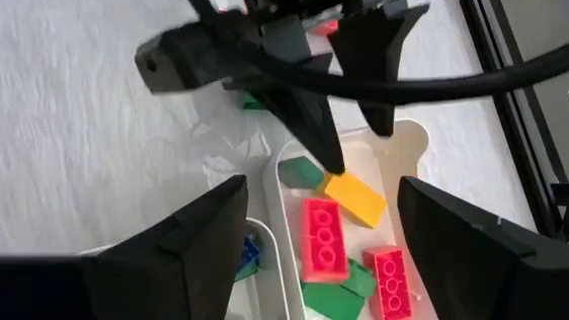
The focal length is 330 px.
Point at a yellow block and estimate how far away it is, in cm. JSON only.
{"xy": [346, 189], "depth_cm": 30.1}
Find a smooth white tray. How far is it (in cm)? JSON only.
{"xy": [383, 159], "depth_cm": 34.0}
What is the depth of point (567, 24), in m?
1.852
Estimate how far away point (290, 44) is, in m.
0.142
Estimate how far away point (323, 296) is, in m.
0.293
